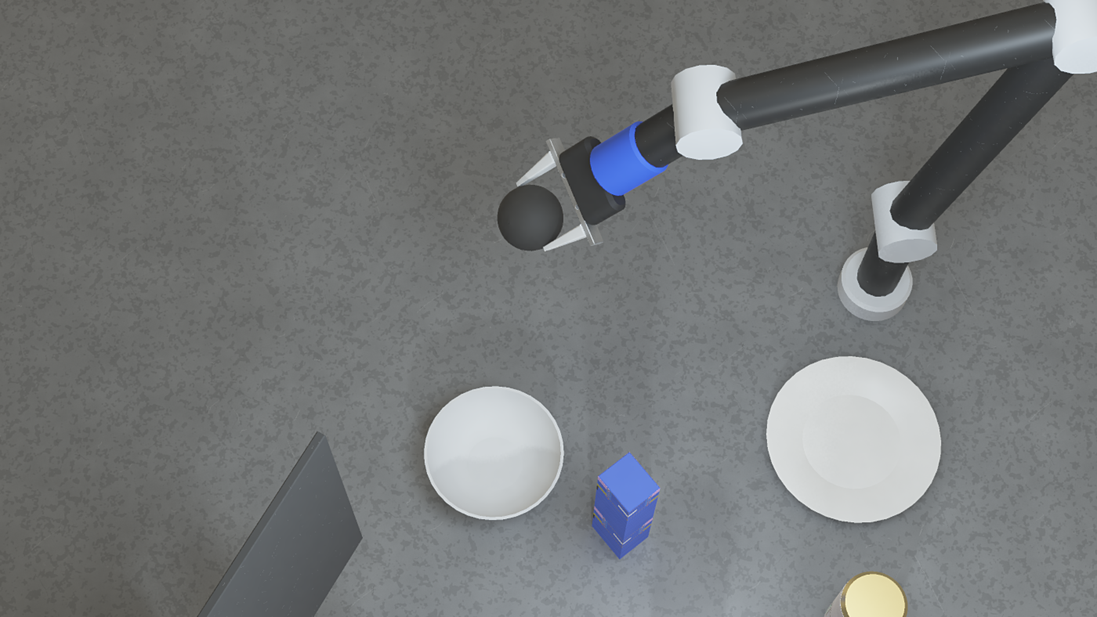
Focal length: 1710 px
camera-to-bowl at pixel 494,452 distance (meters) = 1.85
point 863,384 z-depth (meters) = 1.88
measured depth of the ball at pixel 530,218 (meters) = 1.68
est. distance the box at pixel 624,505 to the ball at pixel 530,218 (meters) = 0.30
